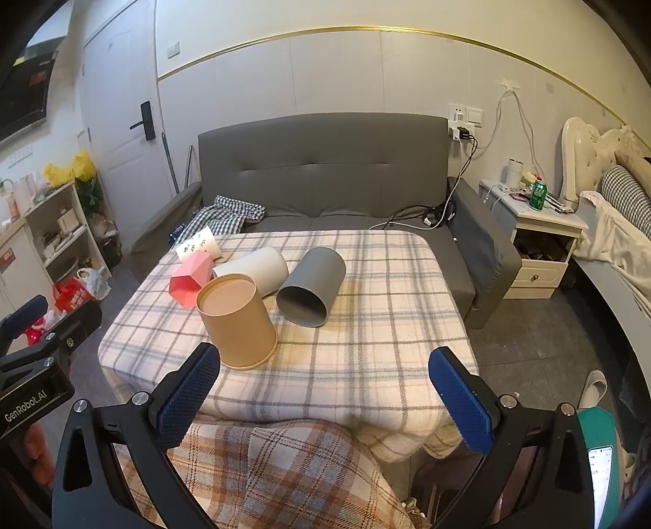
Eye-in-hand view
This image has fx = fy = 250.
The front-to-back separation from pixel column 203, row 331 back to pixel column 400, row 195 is 66 cm.
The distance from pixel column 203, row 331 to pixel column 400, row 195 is 92 cm.
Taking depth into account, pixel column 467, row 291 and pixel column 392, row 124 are 70 cm apart.
